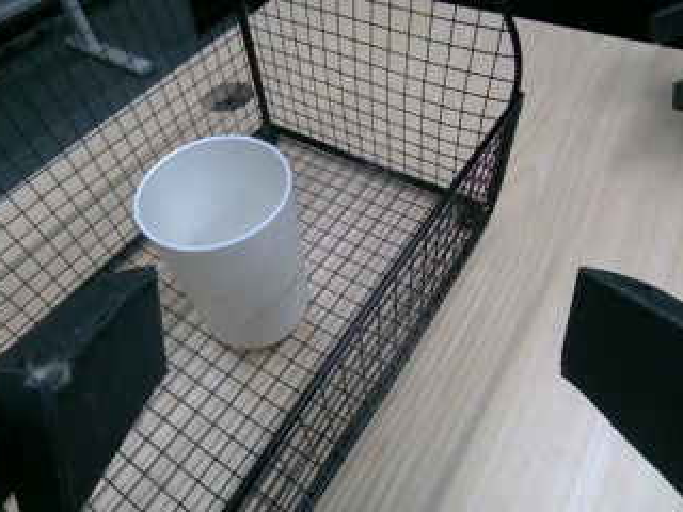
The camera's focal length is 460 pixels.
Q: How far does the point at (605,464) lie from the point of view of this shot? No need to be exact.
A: 0.23m or so.
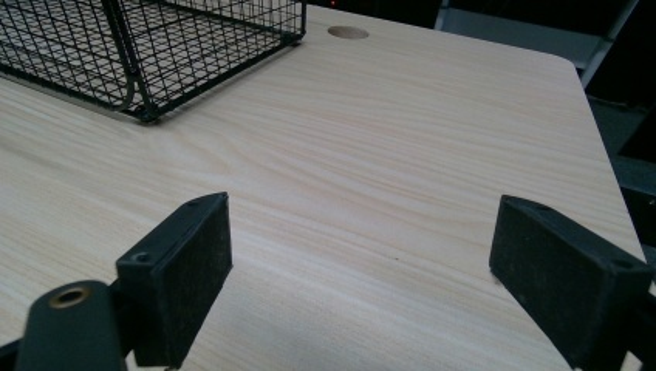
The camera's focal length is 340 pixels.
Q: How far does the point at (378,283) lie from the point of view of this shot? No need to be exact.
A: 0.15m or so.
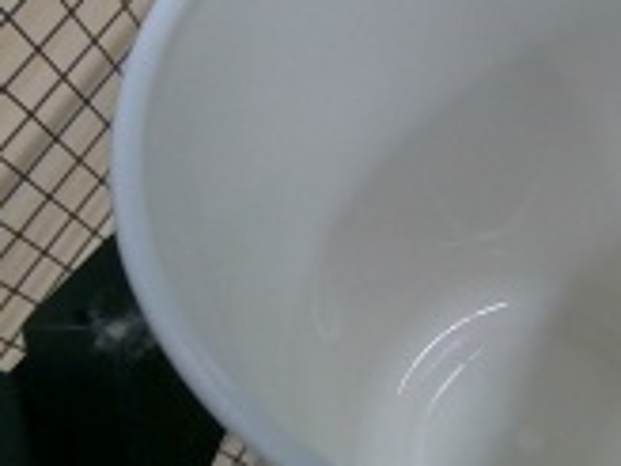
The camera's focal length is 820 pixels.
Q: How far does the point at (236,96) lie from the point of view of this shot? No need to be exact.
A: 0.07m or so.
